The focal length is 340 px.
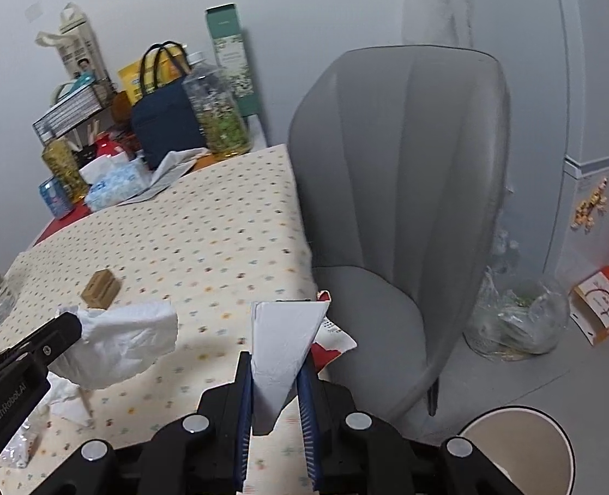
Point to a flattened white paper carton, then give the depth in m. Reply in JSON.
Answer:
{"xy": [281, 351], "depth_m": 0.109}

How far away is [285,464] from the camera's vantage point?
18.3 cm

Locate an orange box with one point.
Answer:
[605, 302]

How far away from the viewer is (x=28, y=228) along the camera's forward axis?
3.464ft

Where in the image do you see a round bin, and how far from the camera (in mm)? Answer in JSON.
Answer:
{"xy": [523, 454], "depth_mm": 448}

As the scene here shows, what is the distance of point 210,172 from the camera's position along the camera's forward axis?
60.0 cm

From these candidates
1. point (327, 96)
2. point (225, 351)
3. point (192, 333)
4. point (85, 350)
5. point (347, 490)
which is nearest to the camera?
point (347, 490)

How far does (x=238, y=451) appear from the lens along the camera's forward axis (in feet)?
0.220

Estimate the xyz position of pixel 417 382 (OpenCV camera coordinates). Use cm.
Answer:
(19.3, 22.1, 50.5)

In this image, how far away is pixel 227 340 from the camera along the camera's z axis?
0.279 m

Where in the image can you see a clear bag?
(517, 319)

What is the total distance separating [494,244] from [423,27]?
73.7 centimetres

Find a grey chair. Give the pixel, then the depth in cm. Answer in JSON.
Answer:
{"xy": [397, 204], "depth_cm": 60.8}

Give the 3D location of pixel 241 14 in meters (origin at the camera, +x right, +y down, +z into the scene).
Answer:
(-0.168, -0.715, 0.827)

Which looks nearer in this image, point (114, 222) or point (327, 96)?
point (114, 222)

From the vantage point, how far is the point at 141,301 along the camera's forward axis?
0.351m

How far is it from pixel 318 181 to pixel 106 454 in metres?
0.671

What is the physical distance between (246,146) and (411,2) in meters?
0.776

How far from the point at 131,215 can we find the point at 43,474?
47.8 centimetres

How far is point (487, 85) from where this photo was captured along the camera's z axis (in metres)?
0.361

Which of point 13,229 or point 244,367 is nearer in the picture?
point 244,367

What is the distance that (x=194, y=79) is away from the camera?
1.852ft
